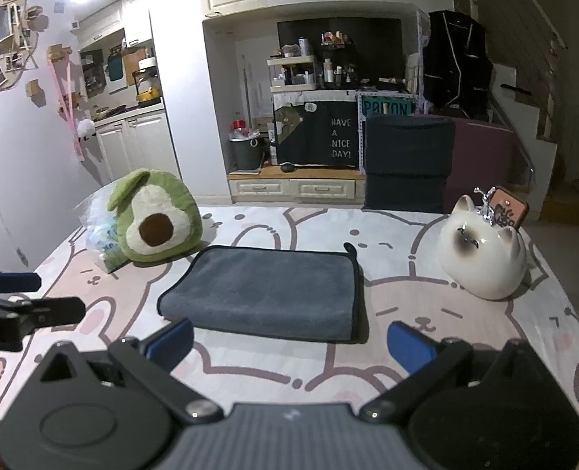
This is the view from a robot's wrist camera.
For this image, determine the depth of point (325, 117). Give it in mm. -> 2024 mm
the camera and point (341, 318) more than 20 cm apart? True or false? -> true
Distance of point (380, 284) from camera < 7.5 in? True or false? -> false
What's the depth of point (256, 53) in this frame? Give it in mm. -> 2183 mm
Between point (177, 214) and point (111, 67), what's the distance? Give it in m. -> 3.079 m
